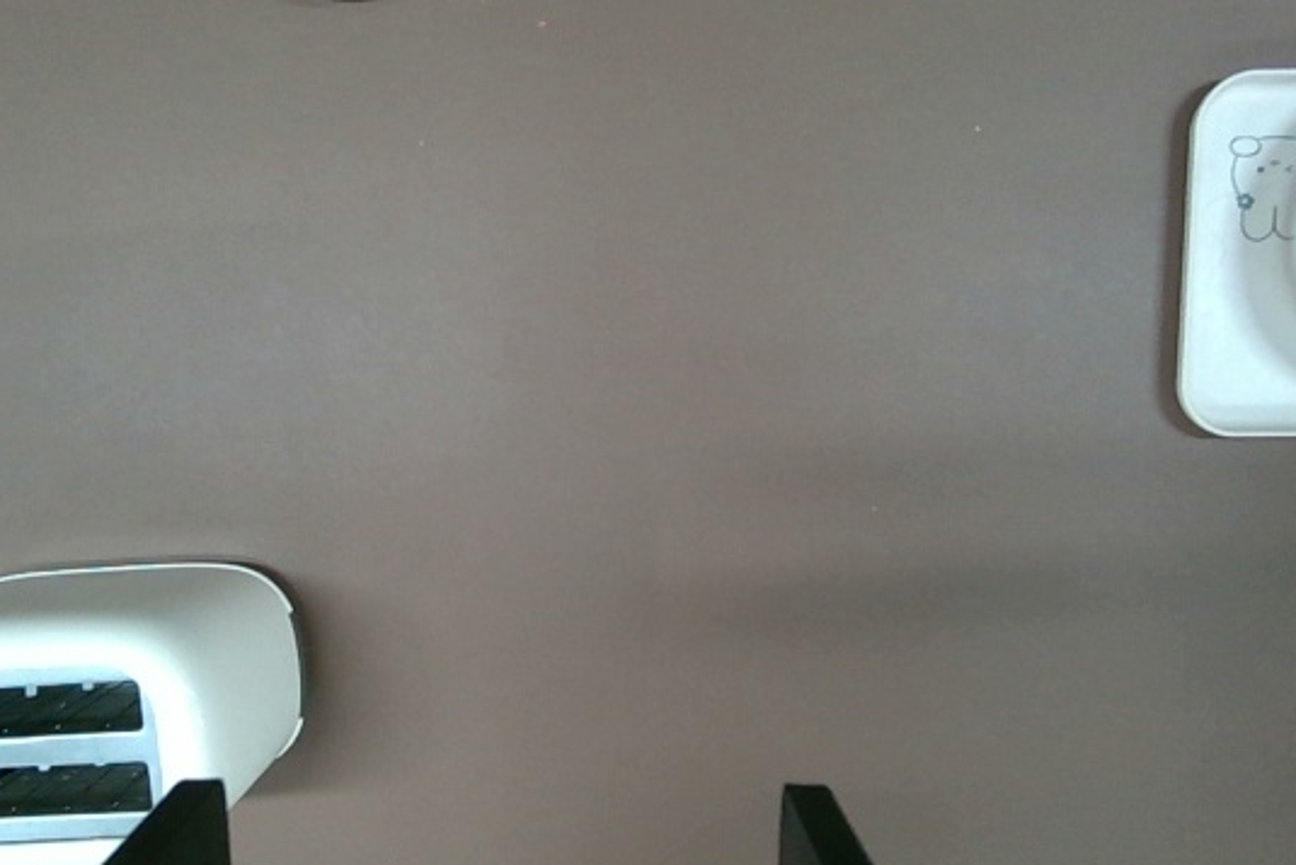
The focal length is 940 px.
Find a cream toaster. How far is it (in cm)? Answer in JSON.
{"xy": [47, 720], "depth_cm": 49.4}
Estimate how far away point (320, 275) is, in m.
0.600
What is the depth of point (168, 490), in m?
0.614
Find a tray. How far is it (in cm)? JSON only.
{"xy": [1243, 258], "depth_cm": 57.4}
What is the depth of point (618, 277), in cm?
59.5
